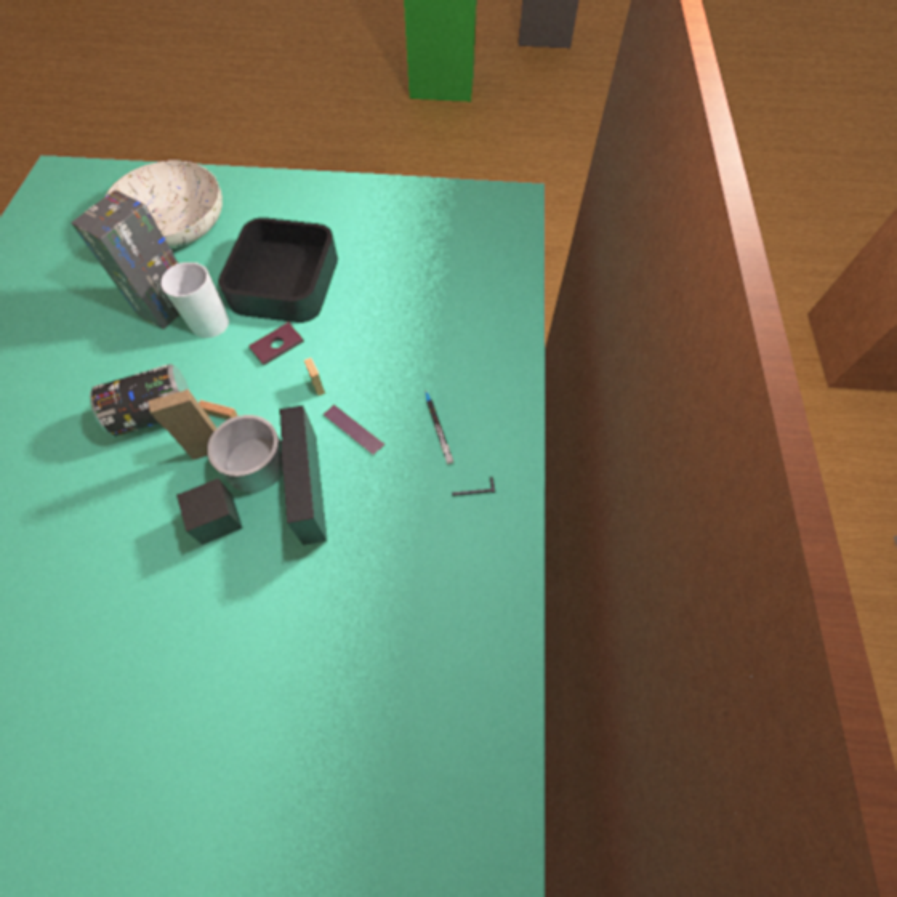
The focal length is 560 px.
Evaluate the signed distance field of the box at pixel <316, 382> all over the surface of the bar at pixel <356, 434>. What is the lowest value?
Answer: 24 millimetres
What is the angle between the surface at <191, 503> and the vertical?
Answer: 90 deg
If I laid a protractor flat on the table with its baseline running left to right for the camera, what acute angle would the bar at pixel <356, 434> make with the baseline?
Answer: 40 deg
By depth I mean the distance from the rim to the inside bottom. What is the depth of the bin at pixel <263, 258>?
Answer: 43 millimetres
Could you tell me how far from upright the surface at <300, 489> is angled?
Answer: 90 deg
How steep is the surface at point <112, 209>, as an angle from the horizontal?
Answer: 0 deg
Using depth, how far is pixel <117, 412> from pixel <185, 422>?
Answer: 116 millimetres
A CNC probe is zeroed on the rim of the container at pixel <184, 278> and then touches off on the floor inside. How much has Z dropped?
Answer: 93 millimetres
